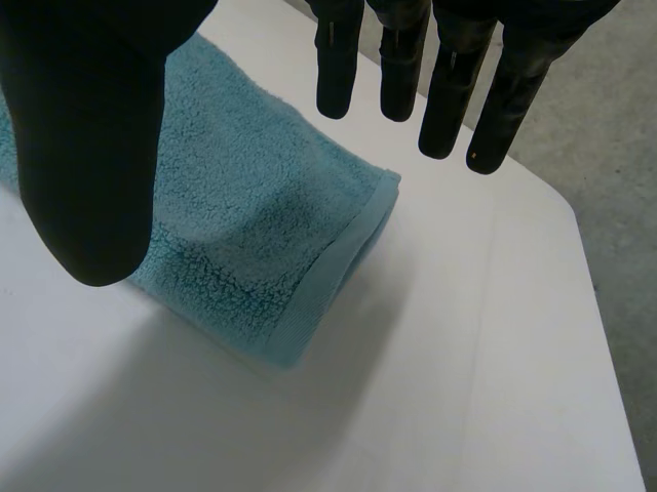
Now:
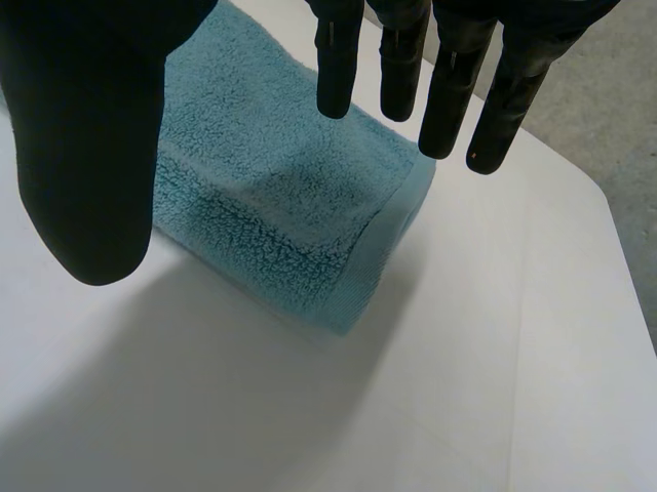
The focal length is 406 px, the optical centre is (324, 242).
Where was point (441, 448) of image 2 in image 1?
[387, 480]
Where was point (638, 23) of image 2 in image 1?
[597, 47]
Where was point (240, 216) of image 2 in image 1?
[186, 255]
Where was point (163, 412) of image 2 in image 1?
[101, 458]
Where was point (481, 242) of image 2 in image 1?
[442, 266]
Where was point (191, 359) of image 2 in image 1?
[133, 401]
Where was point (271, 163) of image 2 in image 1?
[227, 196]
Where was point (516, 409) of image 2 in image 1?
[467, 436]
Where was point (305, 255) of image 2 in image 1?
[248, 293]
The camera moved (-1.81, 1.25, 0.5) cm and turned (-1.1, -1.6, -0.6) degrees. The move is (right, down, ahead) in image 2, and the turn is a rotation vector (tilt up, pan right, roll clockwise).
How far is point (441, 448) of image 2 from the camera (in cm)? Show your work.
Match in image 1: (387, 480)
Lens distortion: small
With the camera's turn undone = (387, 480) rotated by (1.1, 1.6, 0.6) degrees = (395, 471)
Disparity in x = 395 - 441 = -46 px
Pixels from centre = 395 - 324 = 71 px
Depth = (focal length × move right - pixels from centre × move ahead) / disparity = (406 × (-1.81) - 71 × 0.5) / (-46) = (-734.86 - 35.5) / (-46) = -770.36 / (-46) = 16.7 cm
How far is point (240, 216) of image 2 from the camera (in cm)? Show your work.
Match in image 1: (186, 255)
Lens distortion: small
With the camera's turn undone = (186, 255) rotated by (1.1, 1.6, 0.6) degrees = (198, 246)
Disparity in x = 198 - 240 = -42 px
Pixels from centre = 198 - 324 = -126 px
Depth = (focal length × move right - pixels from centre × move ahead) / disparity = (406 × (-1.81) - (-126) × 0.5) / (-42) = (-734.86 - (-63)) / (-42) = -671.86 / (-42) = 16.0 cm
